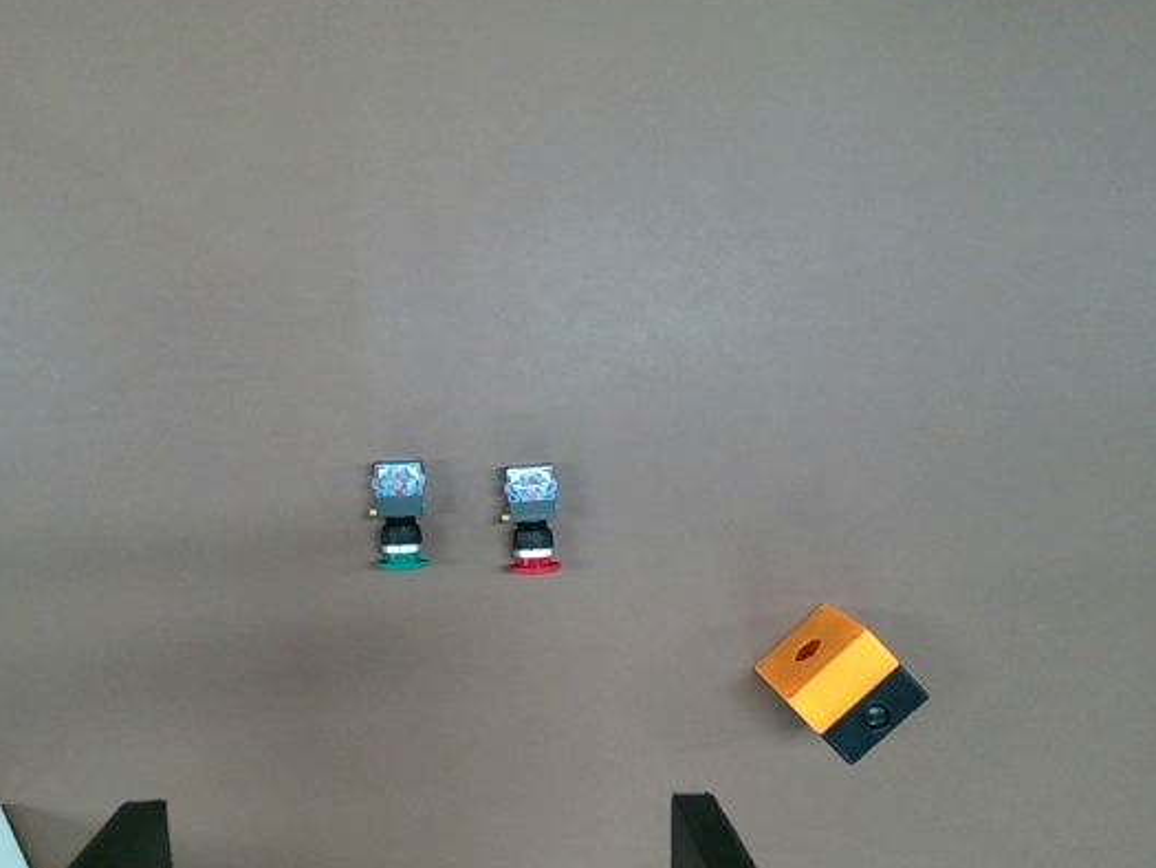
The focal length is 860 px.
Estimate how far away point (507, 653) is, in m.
0.646
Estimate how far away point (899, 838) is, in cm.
66.2
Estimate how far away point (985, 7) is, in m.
0.579
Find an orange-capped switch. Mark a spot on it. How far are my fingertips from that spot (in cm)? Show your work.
Where the fingertips would meet: at (422, 811), depth: about 16.4 cm
Orange-capped switch: at (848, 686), depth: about 56.8 cm
Forward = object depth - fingertip depth = 56.8 - 16.4 = 40.4 cm
Right of the fingertips: about 25.8 cm
Down from the fingertips: about 6.4 cm
Straight-line distance = sqrt(forward^2 + right^2 + down^2) = sqrt(40.4^2 + 25.8^2 + 6.4^2) = 48.4 cm
